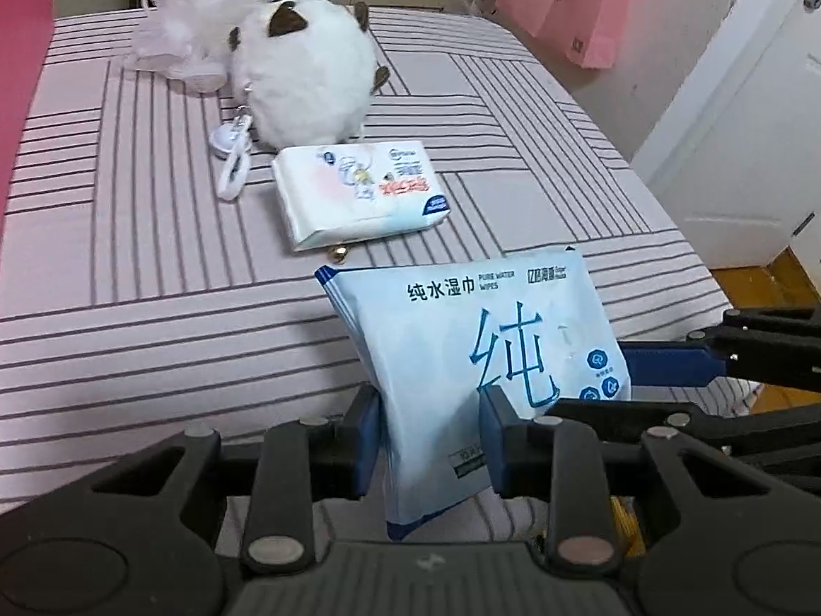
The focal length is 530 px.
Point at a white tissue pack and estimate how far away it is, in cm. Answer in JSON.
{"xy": [360, 190], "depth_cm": 22.9}
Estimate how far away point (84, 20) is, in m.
0.294
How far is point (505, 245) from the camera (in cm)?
27.6
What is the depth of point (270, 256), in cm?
22.6
